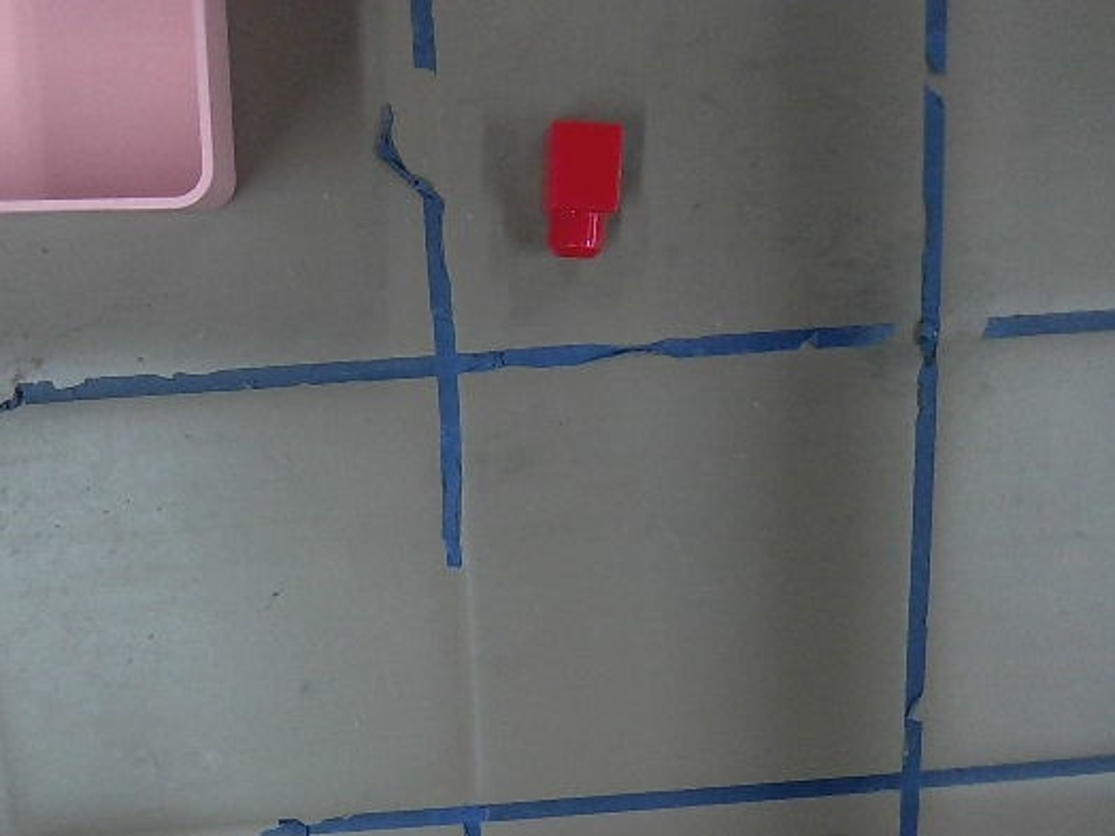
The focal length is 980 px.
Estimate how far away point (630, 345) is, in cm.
48.1
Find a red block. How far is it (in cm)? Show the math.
Pixel: (584, 184)
Endpoints: (578, 258), (587, 120)
Size in pixels = √((587 − 578)² + (258 − 120)²) = 138 px
Physical size ≈ 5.9 cm
Depth = focal length × physical size ÷ size in pixels = 980 × 5.9 ÷ 138 = 41.9 cm
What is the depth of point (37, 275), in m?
0.465
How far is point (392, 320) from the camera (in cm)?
47.5
